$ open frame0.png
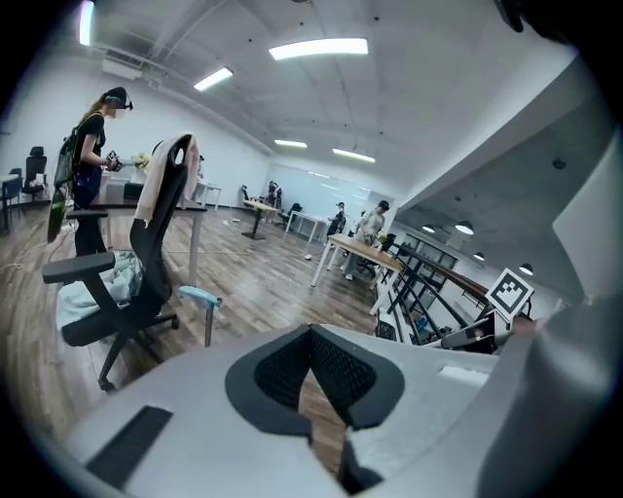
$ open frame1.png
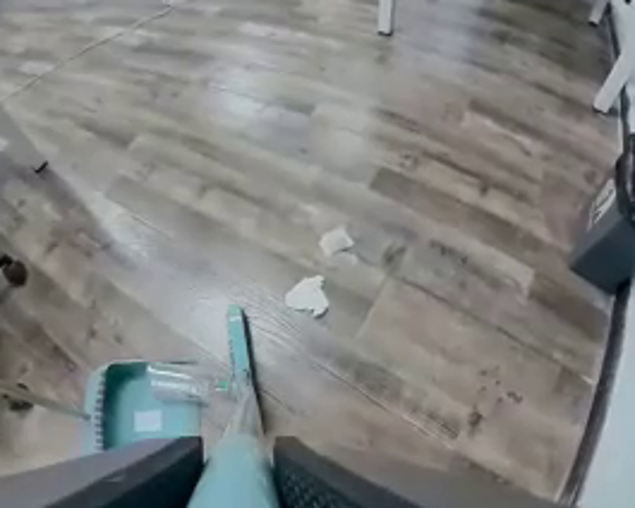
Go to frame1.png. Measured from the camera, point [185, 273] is 87 centimetres away.
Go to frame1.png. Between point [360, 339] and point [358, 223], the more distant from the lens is point [358, 223].
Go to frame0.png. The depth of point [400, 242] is 645 centimetres.
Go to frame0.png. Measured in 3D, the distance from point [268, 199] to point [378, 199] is 399 centimetres.
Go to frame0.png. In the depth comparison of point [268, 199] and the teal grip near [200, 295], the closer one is the teal grip near [200, 295].
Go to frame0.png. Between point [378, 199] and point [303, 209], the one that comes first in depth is point [378, 199].
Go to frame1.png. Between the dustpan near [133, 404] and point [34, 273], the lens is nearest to the dustpan near [133, 404].
